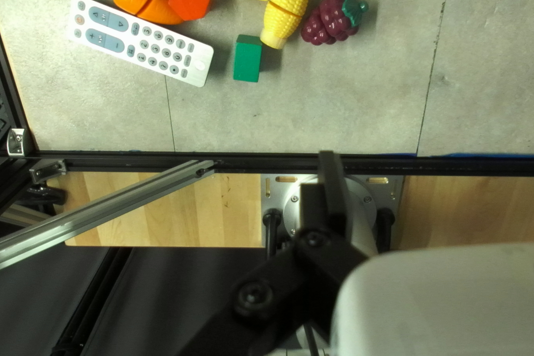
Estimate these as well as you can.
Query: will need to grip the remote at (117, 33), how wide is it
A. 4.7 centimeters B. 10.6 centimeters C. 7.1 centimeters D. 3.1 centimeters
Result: A
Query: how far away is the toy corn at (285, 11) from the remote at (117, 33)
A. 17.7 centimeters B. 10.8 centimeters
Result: A
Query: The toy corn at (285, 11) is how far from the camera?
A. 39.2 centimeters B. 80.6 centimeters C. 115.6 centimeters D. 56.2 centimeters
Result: A
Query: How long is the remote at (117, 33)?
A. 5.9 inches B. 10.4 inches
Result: A
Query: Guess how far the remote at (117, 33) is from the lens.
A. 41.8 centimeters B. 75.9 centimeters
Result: A
